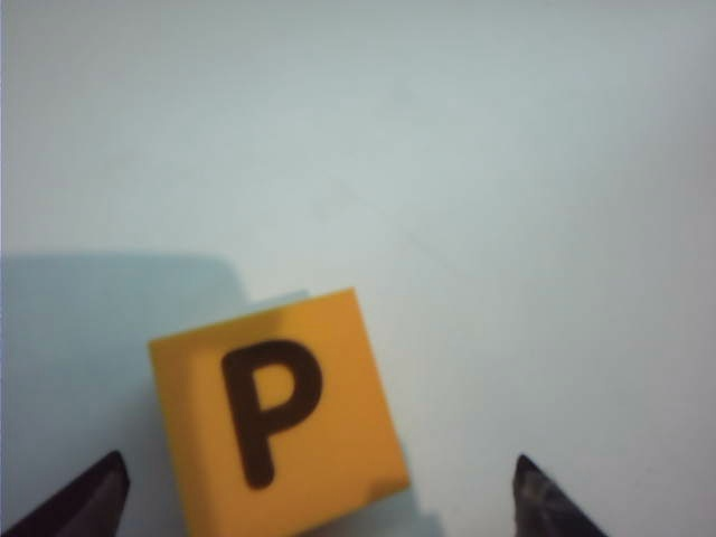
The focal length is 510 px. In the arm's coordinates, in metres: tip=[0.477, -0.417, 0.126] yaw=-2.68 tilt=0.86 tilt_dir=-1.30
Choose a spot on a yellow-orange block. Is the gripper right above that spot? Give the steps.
Yellow-orange block: at (281, 415)
Where the gripper would land: (305, 468)
Error right in the picture ≈ -0.007 m
Error up in the picture ≈ 0.011 m
Picture right, in the arm's axes = (cos(yaw), sin(yaw)) = (cos(-2.68), sin(-2.68)) = (-0.895, -0.445)
Picture up, in the arm's axes = (-sin(yaw), cos(yaw)) = (0.445, -0.895)
Move = error right × picture right + error up × picture up = -0.007 × (-0.895, -0.445) + 0.011 × (0.445, -0.895) = (0.011, -0.007) m
Target = tip + move = (0.477, -0.417) + (0.011, -0.007) = (0.488, -0.424) m
Length of the move = √(0.011² + (-0.007)²) = 0.013 m
Lined up (within 0.02 m)? 0.013 < 0.02, so yes
